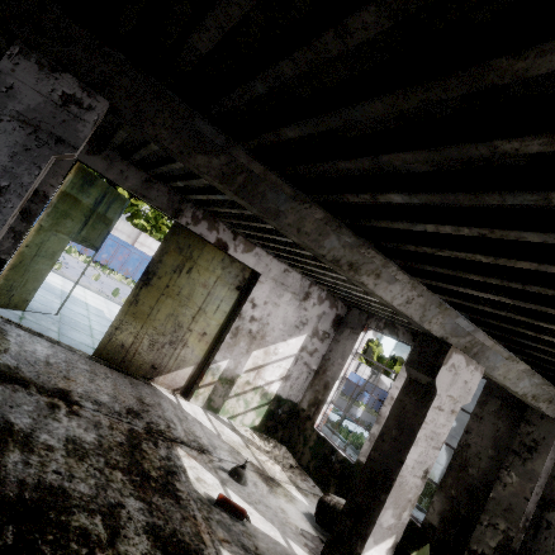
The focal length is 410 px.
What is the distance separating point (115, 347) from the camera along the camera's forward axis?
10.1 metres

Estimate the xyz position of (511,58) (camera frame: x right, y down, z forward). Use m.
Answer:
(0.99, -0.94, 1.72)

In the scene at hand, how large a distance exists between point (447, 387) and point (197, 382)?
23.2 feet

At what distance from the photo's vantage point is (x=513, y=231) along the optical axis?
3183 millimetres

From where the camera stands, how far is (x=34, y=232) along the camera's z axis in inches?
348

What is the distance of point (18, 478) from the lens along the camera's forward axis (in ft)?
15.6

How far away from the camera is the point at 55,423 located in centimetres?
622

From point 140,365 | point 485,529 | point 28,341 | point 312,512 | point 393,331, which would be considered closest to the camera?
point 485,529

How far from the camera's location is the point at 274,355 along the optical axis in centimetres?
1202

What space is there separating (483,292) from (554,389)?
331cm

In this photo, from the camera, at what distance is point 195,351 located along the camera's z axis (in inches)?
439

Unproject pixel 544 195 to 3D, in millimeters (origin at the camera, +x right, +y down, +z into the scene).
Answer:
(1608, -513, 2564)

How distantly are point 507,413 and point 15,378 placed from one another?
350 inches

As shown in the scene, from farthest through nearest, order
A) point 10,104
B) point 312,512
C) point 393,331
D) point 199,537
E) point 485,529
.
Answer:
point 393,331 → point 312,512 → point 485,529 → point 199,537 → point 10,104

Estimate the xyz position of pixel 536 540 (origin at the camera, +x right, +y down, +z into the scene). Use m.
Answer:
(4.02, 4.05, 7.29)

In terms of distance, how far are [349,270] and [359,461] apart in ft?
22.8

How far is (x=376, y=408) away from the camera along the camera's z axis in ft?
141

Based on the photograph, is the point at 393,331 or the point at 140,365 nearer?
the point at 140,365

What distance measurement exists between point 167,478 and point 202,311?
4817mm

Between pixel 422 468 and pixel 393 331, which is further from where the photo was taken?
pixel 393 331

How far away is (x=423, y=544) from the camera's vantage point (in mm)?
5943

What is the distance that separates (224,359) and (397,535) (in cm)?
624

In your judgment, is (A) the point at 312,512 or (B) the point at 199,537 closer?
(B) the point at 199,537
